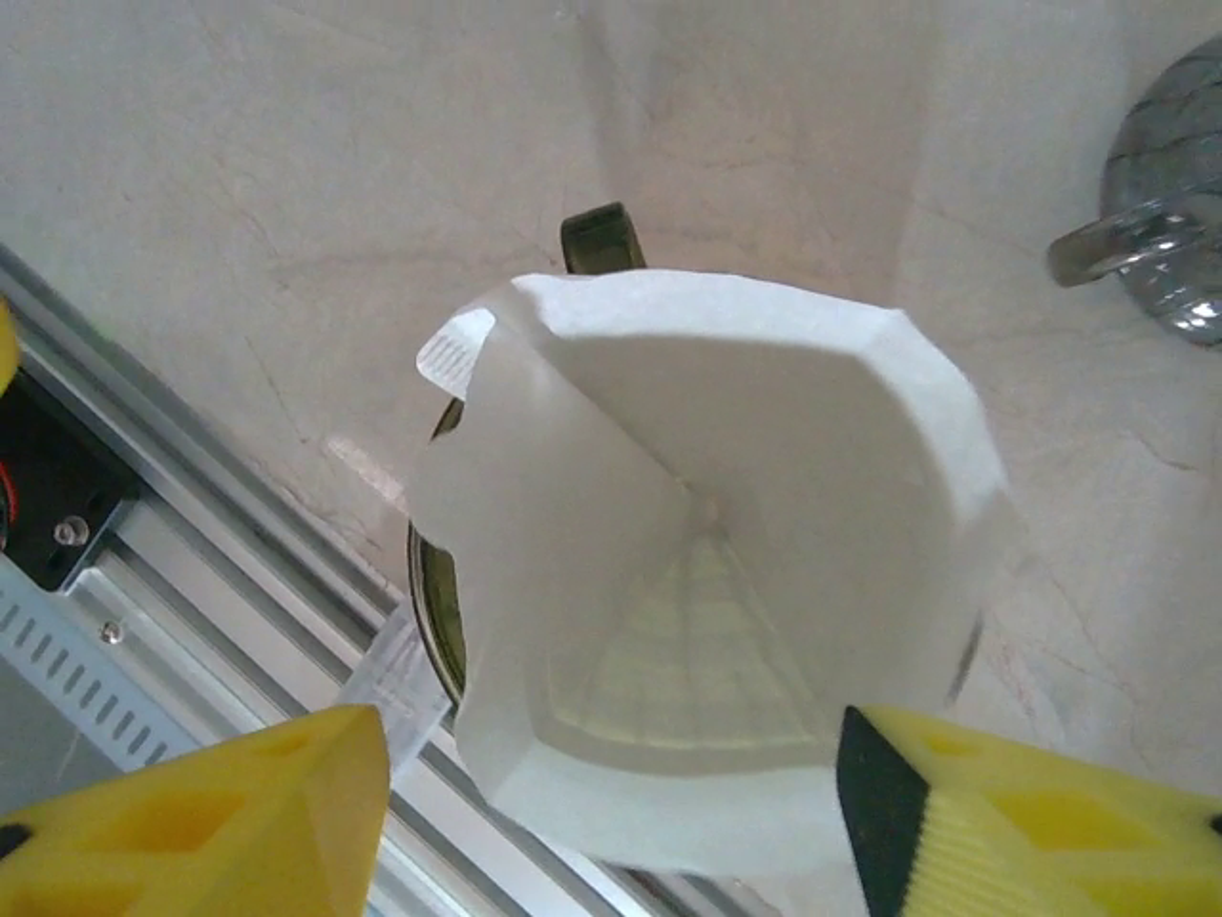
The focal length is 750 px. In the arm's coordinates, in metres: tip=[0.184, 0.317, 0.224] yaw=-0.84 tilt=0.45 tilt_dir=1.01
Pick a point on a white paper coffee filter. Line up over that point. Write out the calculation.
White paper coffee filter: at (707, 554)
Spot straight below the gripper: (660, 597)
Gap right in the image ≈ 0.011 m
Gap up in the image ≈ 0.008 m
Image right, in the arm's axes = (cos(yaw), sin(yaw)) = (cos(-0.84), sin(-0.84)) = (0.667, -0.745)
Image up, in the arm's axes = (-sin(yaw), cos(yaw)) = (0.745, 0.667)
Move = gap right × image right + gap up × image up = 0.011 × (0.667, -0.745) + 0.008 × (0.745, 0.667) = (0.013, -0.003) m
New position = tip + move = (0.184, 0.317) + (0.013, -0.003) = (0.197, 0.314) m
Length of the move = √(0.013² + (-0.003)²) = 0.013 m
Already lined up (within 0.02 m)? 0.013 < 0.02, so yes
